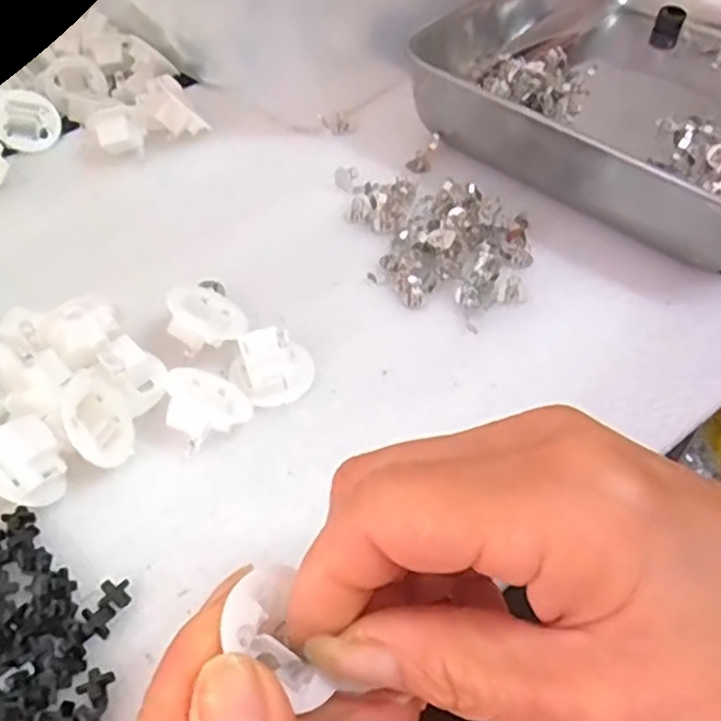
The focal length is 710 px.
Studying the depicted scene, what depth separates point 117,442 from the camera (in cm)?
25.6

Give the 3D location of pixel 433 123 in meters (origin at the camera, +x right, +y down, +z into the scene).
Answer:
(0.036, -0.118, 0.360)

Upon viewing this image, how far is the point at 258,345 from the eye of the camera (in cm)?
27.1

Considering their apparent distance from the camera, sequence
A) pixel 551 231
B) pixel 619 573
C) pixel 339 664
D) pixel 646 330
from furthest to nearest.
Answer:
pixel 551 231
pixel 646 330
pixel 339 664
pixel 619 573

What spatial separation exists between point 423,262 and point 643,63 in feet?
0.971

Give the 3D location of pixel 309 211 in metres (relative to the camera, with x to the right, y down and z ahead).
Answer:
(-0.024, -0.071, 0.341)

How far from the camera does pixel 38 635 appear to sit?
21.1 cm

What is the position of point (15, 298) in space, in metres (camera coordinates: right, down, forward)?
(-0.147, -0.026, 0.305)

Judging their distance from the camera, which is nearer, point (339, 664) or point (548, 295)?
point (339, 664)

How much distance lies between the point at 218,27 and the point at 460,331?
0.244 meters

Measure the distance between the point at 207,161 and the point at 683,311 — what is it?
0.769 feet

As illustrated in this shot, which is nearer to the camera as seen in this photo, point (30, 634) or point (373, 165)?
point (30, 634)

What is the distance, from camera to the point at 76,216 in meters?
0.336

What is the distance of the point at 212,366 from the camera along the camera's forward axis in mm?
282

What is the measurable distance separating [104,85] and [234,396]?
9.47 inches

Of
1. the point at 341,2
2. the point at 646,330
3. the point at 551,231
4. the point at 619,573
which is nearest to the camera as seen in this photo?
the point at 619,573

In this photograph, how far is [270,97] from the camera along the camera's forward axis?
391 mm

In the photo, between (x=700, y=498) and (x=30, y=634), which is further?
(x=30, y=634)

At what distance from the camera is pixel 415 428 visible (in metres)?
0.264

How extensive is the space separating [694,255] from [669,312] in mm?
32

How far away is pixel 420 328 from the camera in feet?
0.972

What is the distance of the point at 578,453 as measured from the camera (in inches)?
5.18

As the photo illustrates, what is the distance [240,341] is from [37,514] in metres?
0.094
